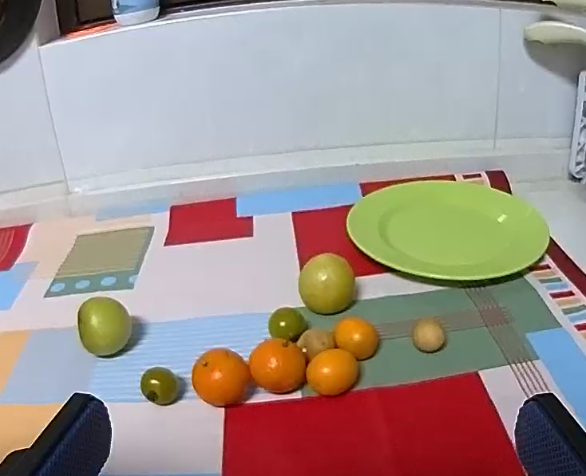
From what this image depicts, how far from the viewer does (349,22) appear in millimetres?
551

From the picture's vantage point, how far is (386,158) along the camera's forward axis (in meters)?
0.62

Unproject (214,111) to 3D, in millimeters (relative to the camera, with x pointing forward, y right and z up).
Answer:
(593, -98, 157)

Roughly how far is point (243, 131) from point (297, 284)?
0.24 metres

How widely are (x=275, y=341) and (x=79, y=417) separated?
0.25 meters

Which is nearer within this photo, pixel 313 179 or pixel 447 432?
pixel 447 432

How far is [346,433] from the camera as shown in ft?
1.00

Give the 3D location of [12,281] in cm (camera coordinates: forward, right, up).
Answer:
(51.2, -33.1, -4.9)

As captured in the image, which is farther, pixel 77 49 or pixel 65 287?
pixel 77 49

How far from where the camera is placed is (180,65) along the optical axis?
0.56 metres

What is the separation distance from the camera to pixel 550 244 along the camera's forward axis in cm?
49.0

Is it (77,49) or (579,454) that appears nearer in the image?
(579,454)

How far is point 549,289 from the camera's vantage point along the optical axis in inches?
16.44

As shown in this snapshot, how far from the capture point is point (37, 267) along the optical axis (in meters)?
0.54

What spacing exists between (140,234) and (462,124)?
0.44 meters

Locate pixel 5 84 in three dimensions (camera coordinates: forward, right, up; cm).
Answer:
(54.5, -37.9, 20.3)

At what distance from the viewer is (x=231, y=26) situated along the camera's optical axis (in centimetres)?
54.4

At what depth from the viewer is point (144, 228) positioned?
1.960 feet

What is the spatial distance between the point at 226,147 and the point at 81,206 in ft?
0.70

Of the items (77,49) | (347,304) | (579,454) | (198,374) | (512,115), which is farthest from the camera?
(512,115)

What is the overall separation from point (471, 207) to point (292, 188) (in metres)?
0.23

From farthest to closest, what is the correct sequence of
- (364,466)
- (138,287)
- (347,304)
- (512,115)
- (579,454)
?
(512,115)
(138,287)
(347,304)
(364,466)
(579,454)

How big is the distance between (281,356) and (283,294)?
0.417 feet
